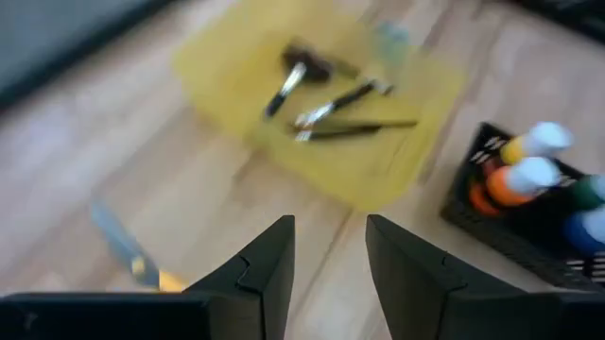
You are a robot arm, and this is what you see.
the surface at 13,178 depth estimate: 284 mm
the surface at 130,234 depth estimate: 273 mm
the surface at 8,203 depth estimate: 272 mm
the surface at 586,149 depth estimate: 395 mm
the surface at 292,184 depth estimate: 317 mm
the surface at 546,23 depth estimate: 523 mm
